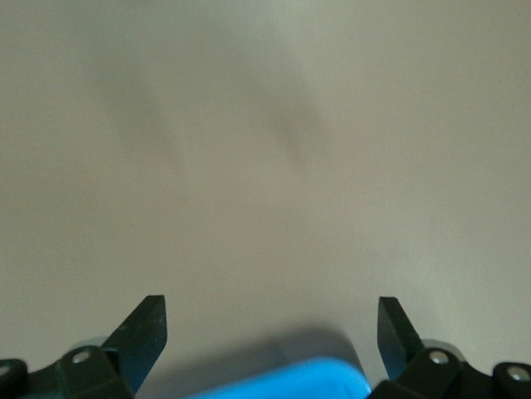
**Going 20cm along the direction the fingers point: short of the tray near (292, 382) still? Write 1 for yes and 0 for no.**
0

**How should I move — left/right, up/down — so the gripper aims at the tray near (292, 382)?**
It needs 0.9cm to the right and 10.3cm down.

